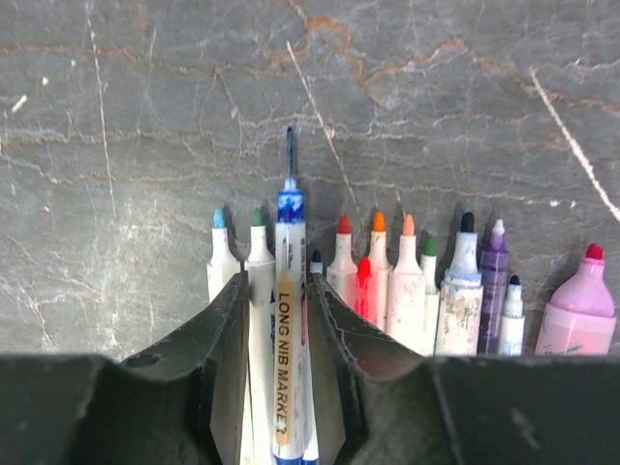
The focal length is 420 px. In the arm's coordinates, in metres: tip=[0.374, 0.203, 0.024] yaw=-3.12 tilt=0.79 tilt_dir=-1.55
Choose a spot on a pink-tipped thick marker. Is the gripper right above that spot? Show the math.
Pink-tipped thick marker: at (577, 310)
Spot straight below the gripper: (279, 279)
Error right in the image ≈ 0.108 m
Error up in the image ≈ -0.011 m
Image right, in the arm's axes = (cos(yaw), sin(yaw)) = (cos(-3.12), sin(-3.12)) = (-1.000, -0.022)
Image up, in the arm's axes = (-sin(yaw), cos(yaw)) = (0.022, -1.000)
Move = error right · image right + error up · image up = 0.108 · (-1.000, -0.022) + (-0.011) · (0.022, -1.000) = (-0.108, 0.009) m
Target = tip + move = (0.374, 0.203) + (-0.108, 0.009) = (0.266, 0.212) m
Length of the move = √((-0.108)² + 0.009²) = 0.108 m
Lined up (within 0.02 m)? 0.108 ≥ 0.02, so no
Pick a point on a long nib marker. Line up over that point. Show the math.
Long nib marker: at (289, 320)
Spot straight below the gripper: (279, 279)
Error right in the image ≈ 0.004 m
Error up in the image ≈ -0.015 m
Image right, in the arm's axes = (cos(yaw), sin(yaw)) = (cos(-3.12), sin(-3.12)) = (-1.000, -0.022)
Image up, in the arm's axes = (-sin(yaw), cos(yaw)) = (0.022, -1.000)
Move = error right · image right + error up · image up = 0.004 · (-1.000, -0.022) + (-0.015) · (0.022, -1.000) = (-0.004, 0.015) m
Target = tip + move = (0.374, 0.203) + (-0.004, 0.015) = (0.370, 0.218) m
Length of the move = √((-0.004)² + 0.015²) = 0.016 m
Already lined up (within 0.02 m)? 0.016 < 0.02, so yes
